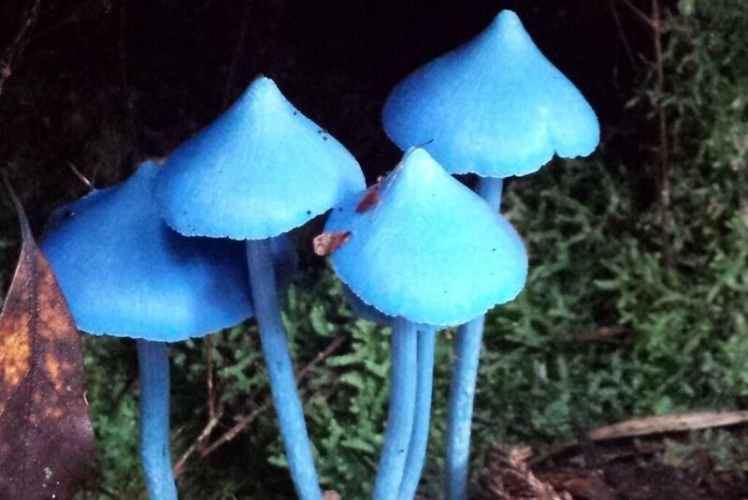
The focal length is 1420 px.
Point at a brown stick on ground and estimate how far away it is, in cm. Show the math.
Pixel: (245, 419)
Endpoints: (174, 468), (344, 339)
Size in pixels = √((344 − 174)² + (468 − 339)²) = 213 px
True size ≈ 3.5 cm
Distance = focal length × true size / size in pixels = 1420 × 3.5 / 213 = 23.3 cm
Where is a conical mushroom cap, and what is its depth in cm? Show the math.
Pixel: (493, 106)
Endpoints: (386, 102), (594, 113)
Size in pixels = √((594 − 386)² + (113 − 102)²) = 208 px
True size ≈ 2.8 cm
Distance = focal length × true size / size in pixels = 1420 × 2.8 / 208 = 19.1 cm
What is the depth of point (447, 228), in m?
0.174
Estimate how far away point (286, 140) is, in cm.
17.9
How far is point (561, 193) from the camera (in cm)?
24.9
